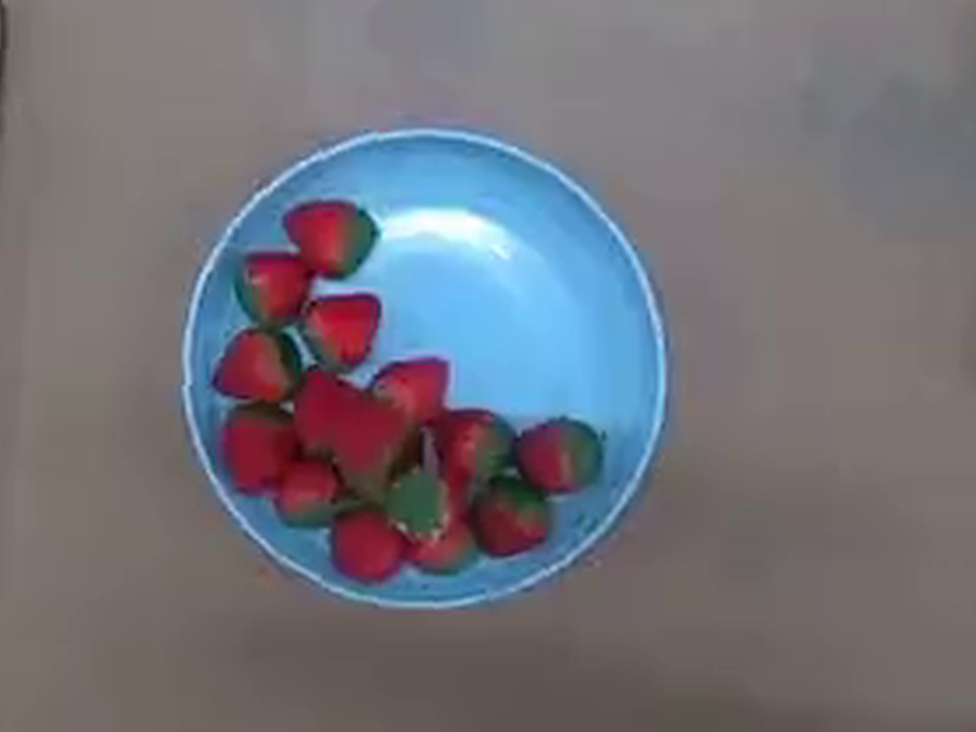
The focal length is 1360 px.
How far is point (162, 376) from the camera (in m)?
0.582
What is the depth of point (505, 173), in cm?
54.8
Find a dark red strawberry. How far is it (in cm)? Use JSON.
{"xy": [337, 232], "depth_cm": 53.8}
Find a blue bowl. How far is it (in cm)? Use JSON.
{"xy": [498, 274], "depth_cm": 56.6}
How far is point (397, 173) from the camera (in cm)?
55.3
